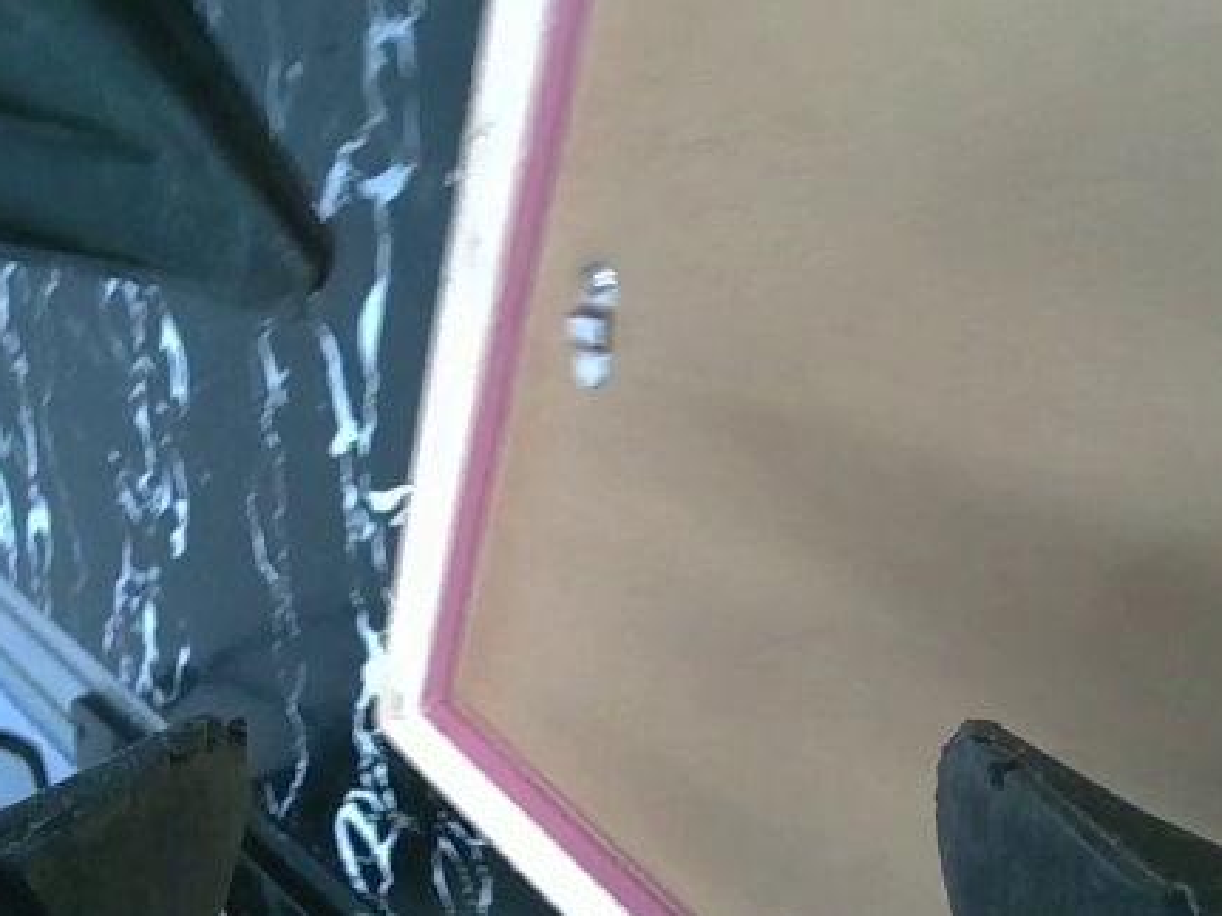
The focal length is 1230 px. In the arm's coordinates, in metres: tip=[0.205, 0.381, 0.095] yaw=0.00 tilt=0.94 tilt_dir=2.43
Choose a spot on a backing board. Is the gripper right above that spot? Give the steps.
Backing board: at (1144, 333)
Spot straight below the gripper: (904, 616)
Error right in the image ~ 0.033 m
Error up in the image ~ 0.047 m
Image right, in the arm's axes = (cos(yaw), sin(yaw)) = (cos(0.00), sin(0.00)) = (1.000, 0.000)
Image up, in the arm's axes = (-sin(yaw), cos(yaw)) = (0.000, 1.000)
Move = error right * image right + error up * image up = 0.033 * (1.000, 0.000) + 0.047 * (0.000, 1.000) = (0.033, 0.047) m
New position = tip + move = (0.205, 0.381) + (0.033, 0.047) = (0.238, 0.428) m
Distance to move = sqrt(0.033**2 + 0.047**2) = 0.057 m
Lined up (within 0.02 m)? 0.057 >= 0.02, so no
